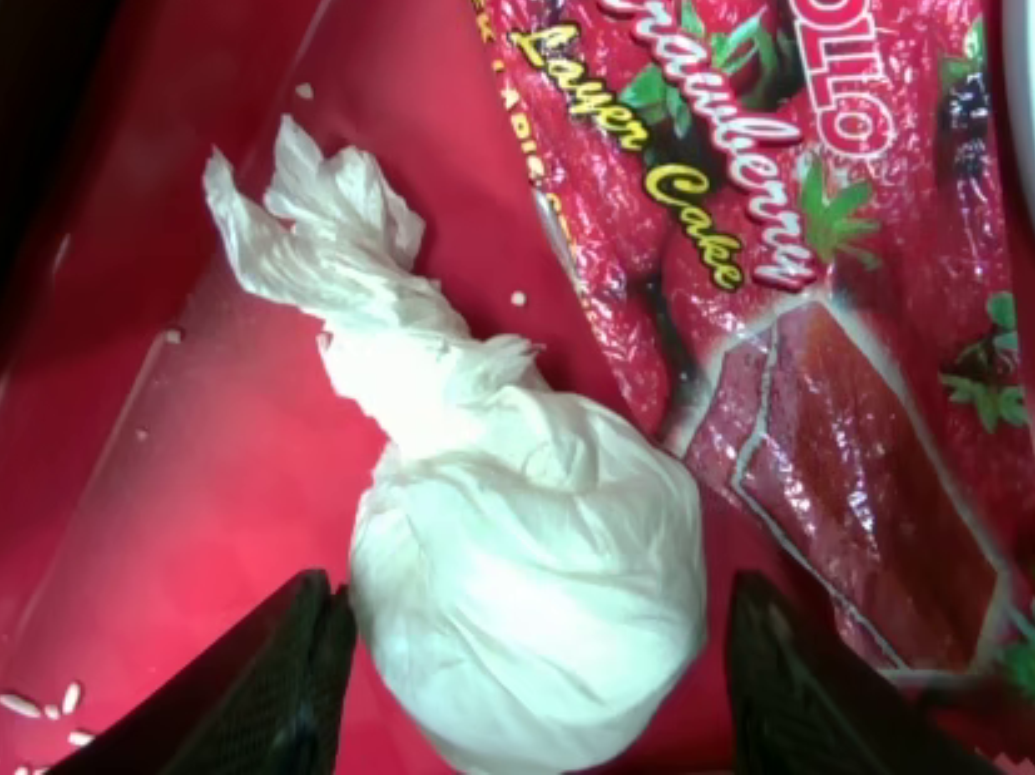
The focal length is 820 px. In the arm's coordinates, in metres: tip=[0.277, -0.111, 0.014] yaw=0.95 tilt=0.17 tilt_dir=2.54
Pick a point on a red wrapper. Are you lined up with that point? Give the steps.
Red wrapper: at (728, 13)
Where the gripper would land: (530, 613)
Gap right in the picture: about 0.021 m
Gap up in the picture: about 0.068 m
Picture right, in the arm's axes = (cos(yaw), sin(yaw)) = (cos(0.95), sin(0.95)) = (0.582, 0.813)
Picture up, in the arm's axes = (-sin(yaw), cos(yaw)) = (-0.813, 0.582)
Move = gap right * picture right + gap up * picture up = 0.021 * (0.582, 0.813) + 0.068 * (-0.813, 0.582) = (-0.043, 0.057) m
New position = tip + move = (0.277, -0.111) + (-0.043, 0.057) = (0.234, -0.054) m
Length of the move = sqrt((-0.043)^2 + 0.057^2) = 0.071 m
Lined up (within 0.02 m)? 0.071 >= 0.02, so no
